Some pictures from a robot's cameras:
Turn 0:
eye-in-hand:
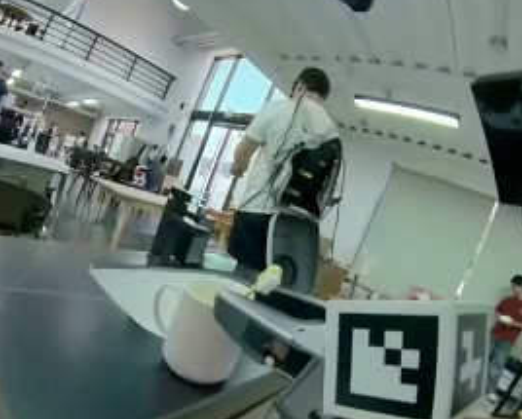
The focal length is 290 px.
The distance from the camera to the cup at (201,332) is 289 mm.
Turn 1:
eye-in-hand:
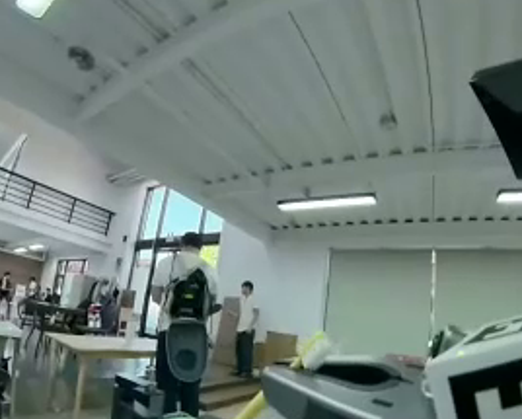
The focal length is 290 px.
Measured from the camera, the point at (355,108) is 2013 mm away.
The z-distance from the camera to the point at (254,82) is 1994 mm.
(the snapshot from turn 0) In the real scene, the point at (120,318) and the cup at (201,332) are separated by 148 mm, point to point.
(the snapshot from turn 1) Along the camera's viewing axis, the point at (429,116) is 1880 mm out.
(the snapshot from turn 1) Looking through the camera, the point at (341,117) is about 2139 mm away.
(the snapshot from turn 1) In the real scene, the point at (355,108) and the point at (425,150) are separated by 732 mm, point to point.
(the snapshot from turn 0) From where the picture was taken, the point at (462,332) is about 109 mm away.
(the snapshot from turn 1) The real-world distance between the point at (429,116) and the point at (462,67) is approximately 453 mm.
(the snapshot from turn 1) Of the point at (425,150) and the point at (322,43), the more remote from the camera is the point at (425,150).
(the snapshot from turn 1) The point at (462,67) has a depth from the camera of 1463 mm.
